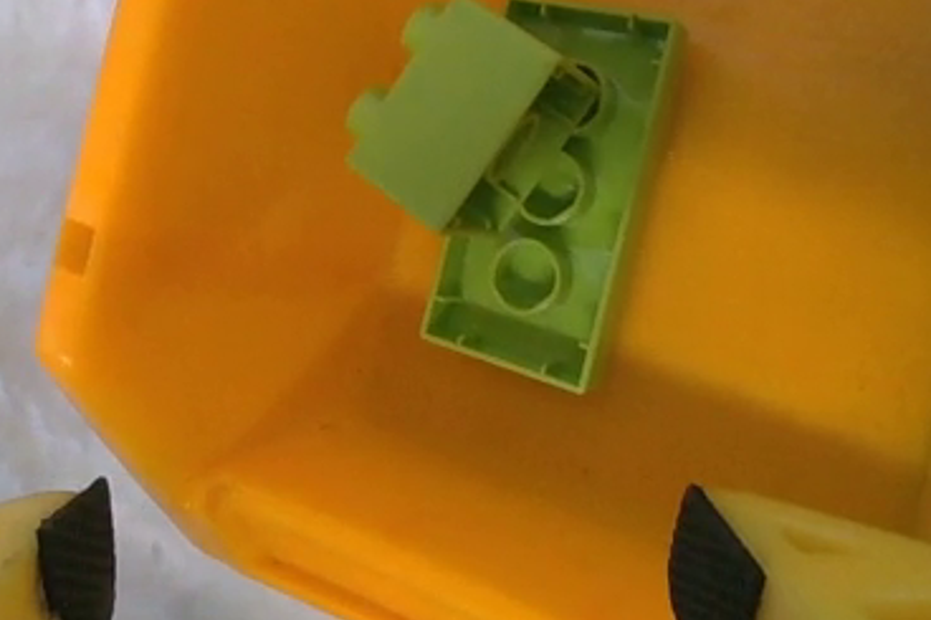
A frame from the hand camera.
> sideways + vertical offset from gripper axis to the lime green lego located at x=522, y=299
0.9 inches right, then 1.0 inches down
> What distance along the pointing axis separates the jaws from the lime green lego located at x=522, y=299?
Approx. 3.1 inches
